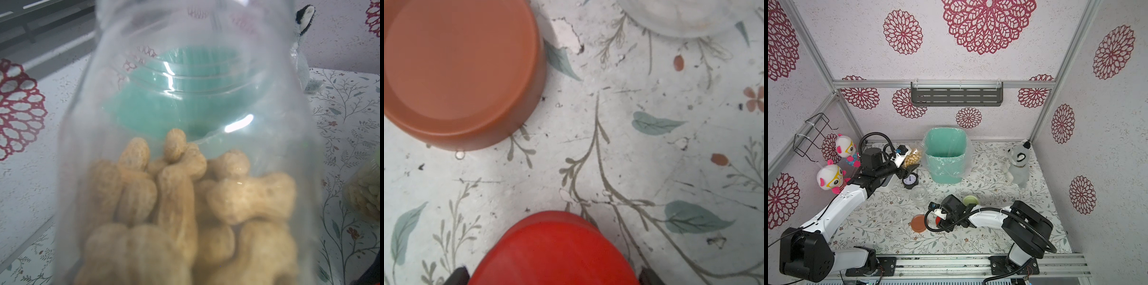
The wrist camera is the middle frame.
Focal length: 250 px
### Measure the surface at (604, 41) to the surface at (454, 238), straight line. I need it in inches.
4.7 in

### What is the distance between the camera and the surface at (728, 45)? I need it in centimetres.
13.7 cm

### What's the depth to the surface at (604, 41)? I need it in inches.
5.2 in

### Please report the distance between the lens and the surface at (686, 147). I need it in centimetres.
12.7 cm

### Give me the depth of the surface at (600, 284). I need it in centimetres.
8.2 cm

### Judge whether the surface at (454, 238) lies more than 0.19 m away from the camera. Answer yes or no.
No

